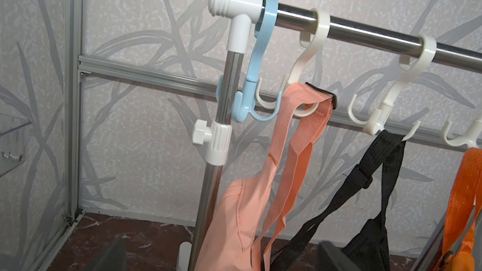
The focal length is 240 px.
**Which one's closer to the fingers, the blue hook at [244, 101] or the black strap at [387, 147]?**
The blue hook

**Would moving the gripper 20 inches in its pointing direction leave it still before the white hook at [375, 123]?**
No

**I need to center on the white hook at [375, 123]. Shift left or right?**
Right

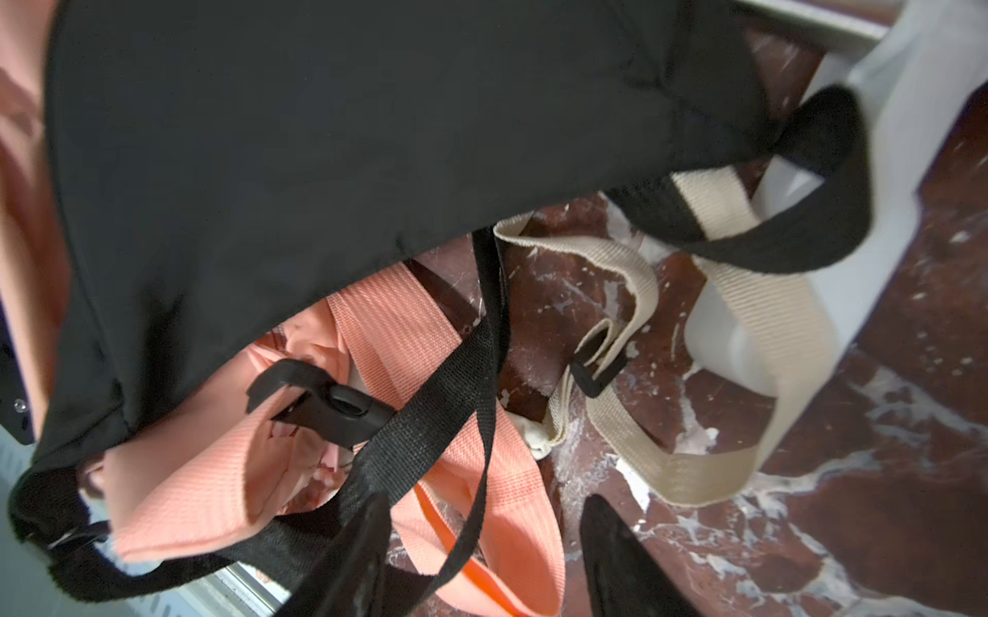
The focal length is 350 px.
**Which one's closer to the fingers, the black strap at [814, 142] or the beige strap at [773, 303]?**
The beige strap

